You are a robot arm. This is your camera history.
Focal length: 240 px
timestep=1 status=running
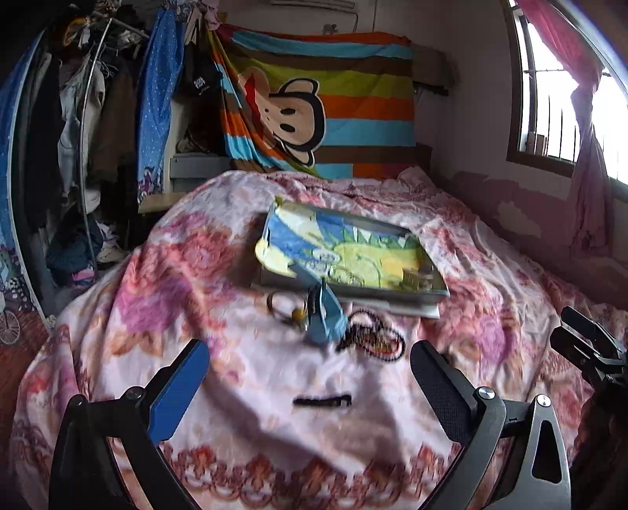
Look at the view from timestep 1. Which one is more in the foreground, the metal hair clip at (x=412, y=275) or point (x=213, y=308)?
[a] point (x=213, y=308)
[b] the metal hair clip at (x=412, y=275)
a
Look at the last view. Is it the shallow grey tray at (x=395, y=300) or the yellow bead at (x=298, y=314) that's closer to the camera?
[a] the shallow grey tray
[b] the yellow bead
b
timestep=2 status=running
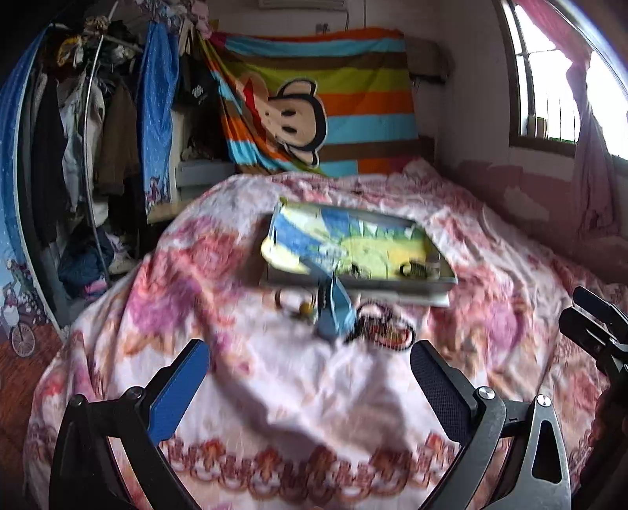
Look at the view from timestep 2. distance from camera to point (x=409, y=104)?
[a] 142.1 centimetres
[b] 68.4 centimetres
a
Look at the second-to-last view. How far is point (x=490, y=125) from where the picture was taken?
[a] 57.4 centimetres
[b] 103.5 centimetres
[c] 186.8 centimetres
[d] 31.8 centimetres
b
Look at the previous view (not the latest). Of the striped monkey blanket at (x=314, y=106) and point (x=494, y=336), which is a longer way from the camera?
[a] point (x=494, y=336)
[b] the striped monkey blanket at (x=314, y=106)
b
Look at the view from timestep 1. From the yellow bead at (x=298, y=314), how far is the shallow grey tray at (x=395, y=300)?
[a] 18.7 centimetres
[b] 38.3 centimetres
a
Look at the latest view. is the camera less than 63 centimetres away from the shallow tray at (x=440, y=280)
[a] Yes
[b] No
a
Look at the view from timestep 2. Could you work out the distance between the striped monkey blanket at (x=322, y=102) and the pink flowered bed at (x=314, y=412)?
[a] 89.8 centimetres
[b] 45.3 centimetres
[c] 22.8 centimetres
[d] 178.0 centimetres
d
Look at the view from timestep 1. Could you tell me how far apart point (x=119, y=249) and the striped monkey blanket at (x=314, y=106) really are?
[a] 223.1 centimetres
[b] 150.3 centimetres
b
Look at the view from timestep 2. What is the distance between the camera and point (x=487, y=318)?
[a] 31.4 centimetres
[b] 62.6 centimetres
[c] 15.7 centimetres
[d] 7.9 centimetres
a
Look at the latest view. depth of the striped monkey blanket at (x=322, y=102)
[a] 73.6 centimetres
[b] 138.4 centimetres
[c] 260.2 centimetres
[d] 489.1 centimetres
b
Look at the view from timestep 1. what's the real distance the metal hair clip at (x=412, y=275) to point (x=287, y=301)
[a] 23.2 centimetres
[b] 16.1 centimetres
a
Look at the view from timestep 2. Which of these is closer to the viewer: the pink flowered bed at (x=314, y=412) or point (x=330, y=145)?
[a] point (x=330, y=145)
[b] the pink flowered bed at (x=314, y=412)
b
